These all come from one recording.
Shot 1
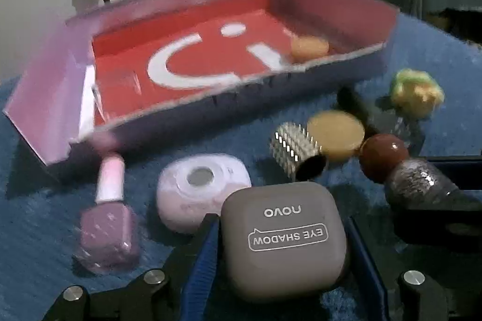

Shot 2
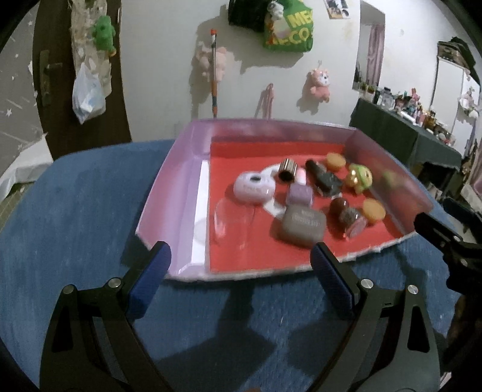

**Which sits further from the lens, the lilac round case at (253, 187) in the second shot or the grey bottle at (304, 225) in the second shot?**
The lilac round case.

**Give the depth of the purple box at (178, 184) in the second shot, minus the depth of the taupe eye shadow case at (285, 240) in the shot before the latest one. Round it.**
11 cm.

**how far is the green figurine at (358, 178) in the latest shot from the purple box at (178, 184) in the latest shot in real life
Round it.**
25 cm.

